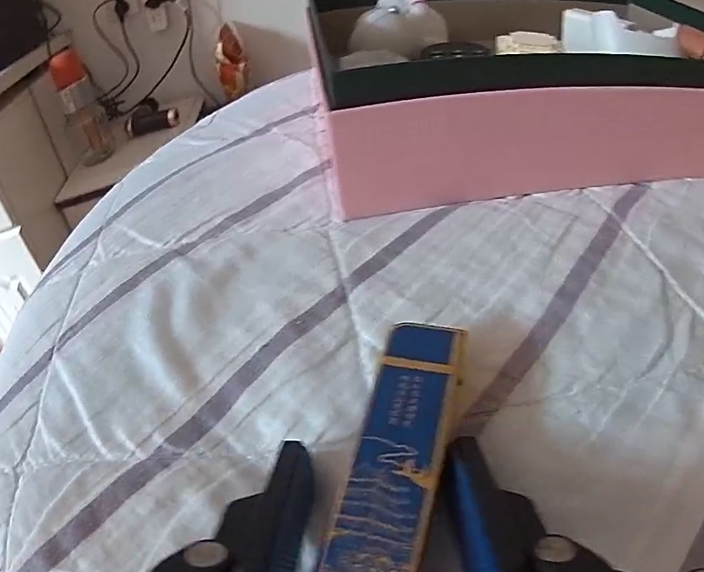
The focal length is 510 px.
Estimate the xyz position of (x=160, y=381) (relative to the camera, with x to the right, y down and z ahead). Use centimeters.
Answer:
(-5.8, 2.8, 14.5)

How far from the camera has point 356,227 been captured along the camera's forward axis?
0.194 metres

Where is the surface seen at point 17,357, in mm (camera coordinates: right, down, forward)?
(-128, 25, 165)

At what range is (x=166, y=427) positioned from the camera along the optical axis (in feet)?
0.434

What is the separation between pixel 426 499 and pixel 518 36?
284 mm

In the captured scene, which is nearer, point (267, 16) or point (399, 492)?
point (399, 492)

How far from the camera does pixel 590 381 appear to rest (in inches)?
4.97

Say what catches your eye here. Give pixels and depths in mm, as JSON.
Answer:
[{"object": "round bed", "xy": [595, 292], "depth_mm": 152}]

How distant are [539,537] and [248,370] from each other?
9.4 cm

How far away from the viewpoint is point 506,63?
16.9 centimetres

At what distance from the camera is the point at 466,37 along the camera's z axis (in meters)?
0.371

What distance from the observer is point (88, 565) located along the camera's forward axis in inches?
3.99

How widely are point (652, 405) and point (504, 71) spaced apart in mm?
125

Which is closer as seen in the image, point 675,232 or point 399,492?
point 399,492

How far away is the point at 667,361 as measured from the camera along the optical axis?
0.416 feet

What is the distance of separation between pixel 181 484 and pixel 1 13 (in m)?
1.147

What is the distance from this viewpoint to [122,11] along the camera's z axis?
1042mm

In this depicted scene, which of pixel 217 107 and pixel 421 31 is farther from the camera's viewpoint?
pixel 217 107
